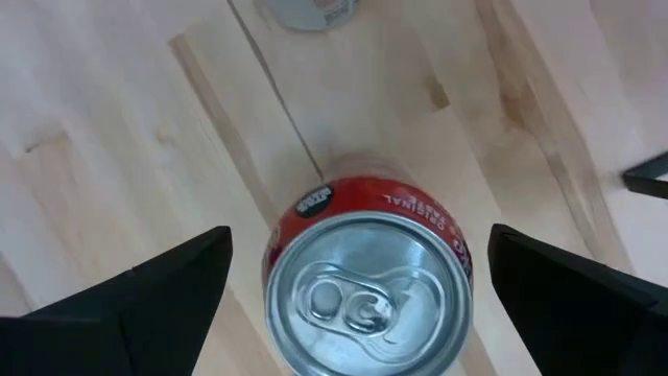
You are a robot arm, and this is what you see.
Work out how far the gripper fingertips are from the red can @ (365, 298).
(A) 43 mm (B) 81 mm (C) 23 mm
(C) 23 mm
